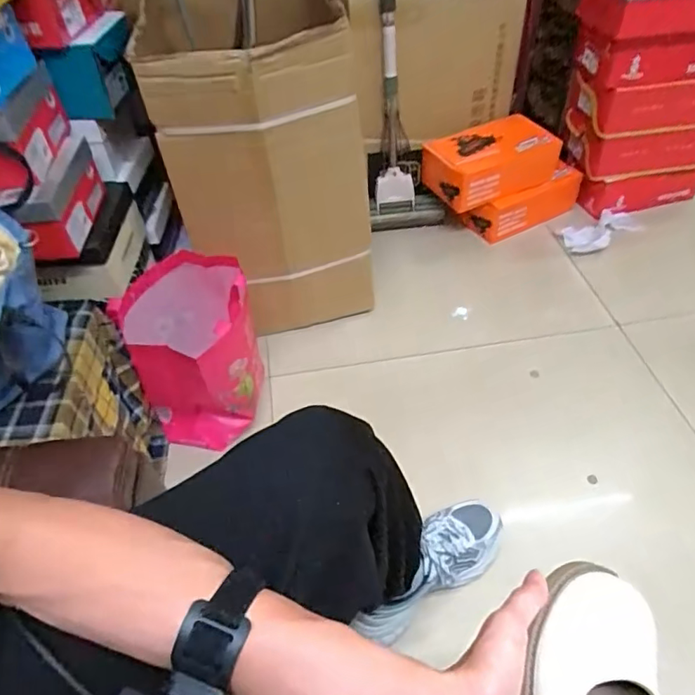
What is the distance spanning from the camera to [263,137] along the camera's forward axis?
933 millimetres

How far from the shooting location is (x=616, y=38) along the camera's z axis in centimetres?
114.1

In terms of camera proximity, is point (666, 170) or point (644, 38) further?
point (666, 170)

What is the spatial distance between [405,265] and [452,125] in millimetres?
373

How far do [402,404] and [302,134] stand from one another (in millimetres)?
581

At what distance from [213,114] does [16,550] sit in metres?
0.791

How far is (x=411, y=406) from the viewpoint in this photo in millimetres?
1171

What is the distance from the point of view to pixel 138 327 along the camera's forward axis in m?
0.991

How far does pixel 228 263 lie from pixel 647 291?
0.976m

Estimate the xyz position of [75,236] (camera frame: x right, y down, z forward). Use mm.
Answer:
(-459, -188, 914)

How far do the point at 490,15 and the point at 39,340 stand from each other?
1170 mm

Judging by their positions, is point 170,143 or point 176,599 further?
point 170,143

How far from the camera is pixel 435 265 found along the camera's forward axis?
141.6 cm

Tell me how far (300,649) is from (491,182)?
1.226 m

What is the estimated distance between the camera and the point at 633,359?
3.432 feet

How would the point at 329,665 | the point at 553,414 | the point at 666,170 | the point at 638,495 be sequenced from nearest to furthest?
the point at 329,665
the point at 638,495
the point at 553,414
the point at 666,170

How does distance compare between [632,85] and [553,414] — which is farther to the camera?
[632,85]

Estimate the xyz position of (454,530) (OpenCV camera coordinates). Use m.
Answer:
(0.167, 0.285, 0.832)

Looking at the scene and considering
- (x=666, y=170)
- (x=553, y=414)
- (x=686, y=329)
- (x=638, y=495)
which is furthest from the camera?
(x=666, y=170)

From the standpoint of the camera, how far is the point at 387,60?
126.9cm

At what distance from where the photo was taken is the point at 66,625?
0.308 meters

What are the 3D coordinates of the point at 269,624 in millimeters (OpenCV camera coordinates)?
(-43, 154, 294)

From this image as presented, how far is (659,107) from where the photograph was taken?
1268 mm
